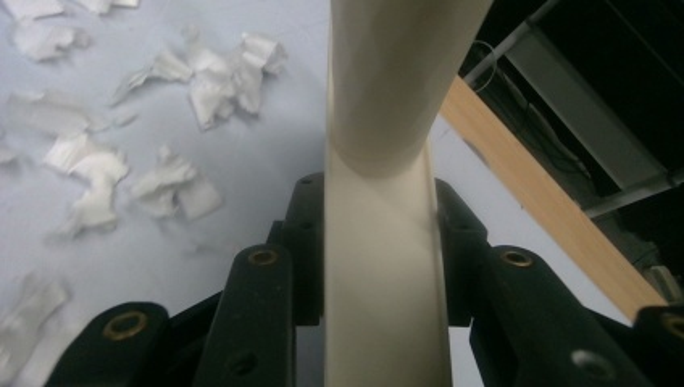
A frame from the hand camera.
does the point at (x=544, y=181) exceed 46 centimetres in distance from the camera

No

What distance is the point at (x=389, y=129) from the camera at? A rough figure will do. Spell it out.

Eight centimetres

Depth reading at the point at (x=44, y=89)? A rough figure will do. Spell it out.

Fifteen centimetres

